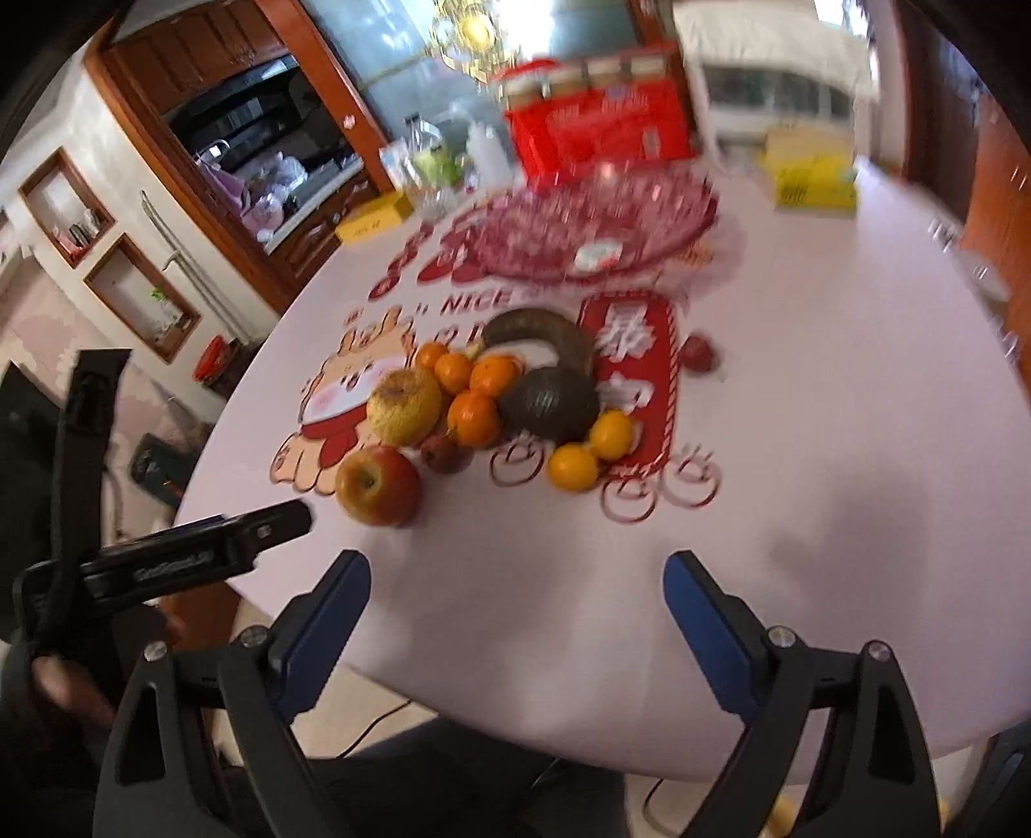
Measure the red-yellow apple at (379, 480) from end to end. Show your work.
Actual size: about 6.3 cm
Edge pixels: (379, 445), (379, 526)
Apparent size = 526 - 445 = 81 px
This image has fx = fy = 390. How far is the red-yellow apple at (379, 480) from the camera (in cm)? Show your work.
Distance from the camera = focal length * actual size / apparent size = 390 * 6.3 / 81 = 30.3 cm
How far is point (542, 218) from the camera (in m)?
0.437
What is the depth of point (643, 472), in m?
0.266
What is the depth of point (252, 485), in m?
0.465
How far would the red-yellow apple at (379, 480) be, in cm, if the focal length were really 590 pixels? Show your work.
Distance from the camera = focal length * actual size / apparent size = 590 * 6.3 / 81 = 45.9 cm
